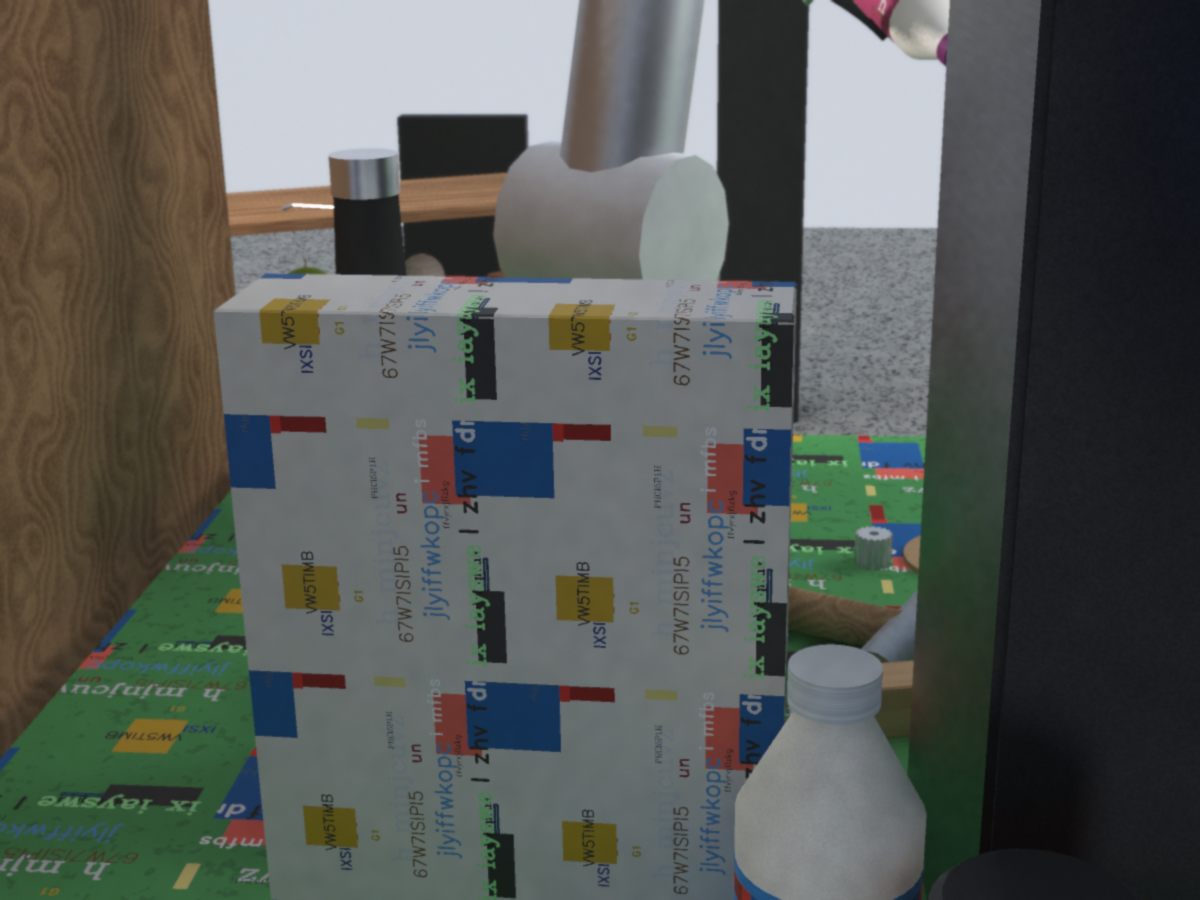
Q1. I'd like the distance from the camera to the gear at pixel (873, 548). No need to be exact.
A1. Roughly 1011mm.

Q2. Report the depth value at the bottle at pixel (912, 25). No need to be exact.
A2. Roughly 1302mm.

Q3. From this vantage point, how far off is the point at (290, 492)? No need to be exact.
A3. Roughly 564mm.

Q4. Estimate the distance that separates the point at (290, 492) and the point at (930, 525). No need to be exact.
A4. Roughly 284mm.

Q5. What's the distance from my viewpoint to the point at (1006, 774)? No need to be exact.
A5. Roughly 523mm.

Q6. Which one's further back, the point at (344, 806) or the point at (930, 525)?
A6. The point at (930, 525).

